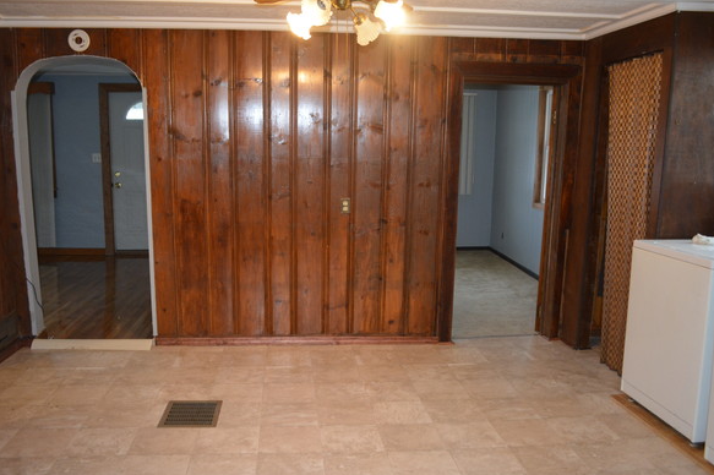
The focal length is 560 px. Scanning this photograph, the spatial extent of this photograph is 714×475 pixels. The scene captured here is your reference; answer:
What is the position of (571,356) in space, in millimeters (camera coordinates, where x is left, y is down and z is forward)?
(-1661, 926, 4337)

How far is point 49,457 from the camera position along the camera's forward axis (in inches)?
112

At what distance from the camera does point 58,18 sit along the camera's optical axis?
4.03m

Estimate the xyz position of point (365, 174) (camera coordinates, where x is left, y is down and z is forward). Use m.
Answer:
(-0.07, -0.50, 4.41)

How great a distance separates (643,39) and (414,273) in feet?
7.54

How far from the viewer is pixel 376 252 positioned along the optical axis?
4503mm

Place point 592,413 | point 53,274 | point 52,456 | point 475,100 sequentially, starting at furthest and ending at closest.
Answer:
point 475,100 > point 53,274 > point 592,413 > point 52,456

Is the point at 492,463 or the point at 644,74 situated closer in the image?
the point at 492,463

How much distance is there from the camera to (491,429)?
10.5 feet

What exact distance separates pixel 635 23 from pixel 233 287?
347 cm

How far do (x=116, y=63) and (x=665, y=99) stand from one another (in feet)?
12.8

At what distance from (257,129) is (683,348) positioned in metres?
3.18

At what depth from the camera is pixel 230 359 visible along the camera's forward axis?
419 cm

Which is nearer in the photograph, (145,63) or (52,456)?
(52,456)

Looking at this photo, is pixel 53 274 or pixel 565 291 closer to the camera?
pixel 565 291

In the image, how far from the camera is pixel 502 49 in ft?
14.4

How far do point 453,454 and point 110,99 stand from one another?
6587 millimetres

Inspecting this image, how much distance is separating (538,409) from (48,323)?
163 inches

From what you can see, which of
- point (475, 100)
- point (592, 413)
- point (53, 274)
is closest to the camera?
point (592, 413)

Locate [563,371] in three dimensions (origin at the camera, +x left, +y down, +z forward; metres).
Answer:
(-1.50, 0.97, 4.05)

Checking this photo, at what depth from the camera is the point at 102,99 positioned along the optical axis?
24.3 feet

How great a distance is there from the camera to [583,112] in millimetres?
4442

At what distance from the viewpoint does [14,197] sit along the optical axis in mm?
4305
